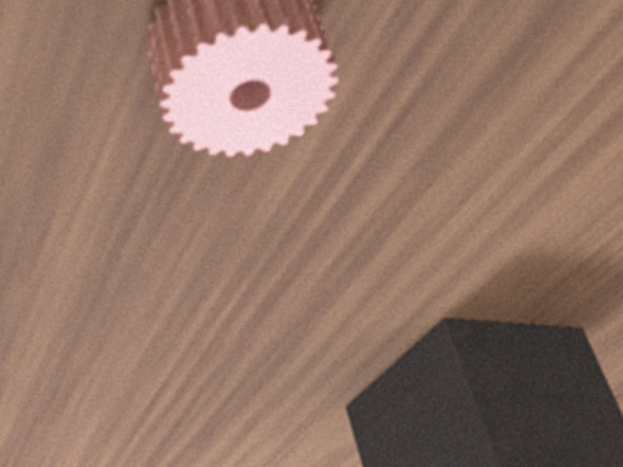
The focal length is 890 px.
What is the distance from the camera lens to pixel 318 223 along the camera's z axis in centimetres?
17.9

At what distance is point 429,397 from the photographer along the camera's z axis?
0.228 metres

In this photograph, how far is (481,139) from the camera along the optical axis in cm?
17.0

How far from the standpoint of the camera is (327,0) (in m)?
0.133

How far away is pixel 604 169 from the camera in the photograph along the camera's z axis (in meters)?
0.189

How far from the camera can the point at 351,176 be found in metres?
0.169

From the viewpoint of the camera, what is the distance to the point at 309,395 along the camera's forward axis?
0.248m

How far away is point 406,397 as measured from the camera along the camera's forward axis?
0.773ft
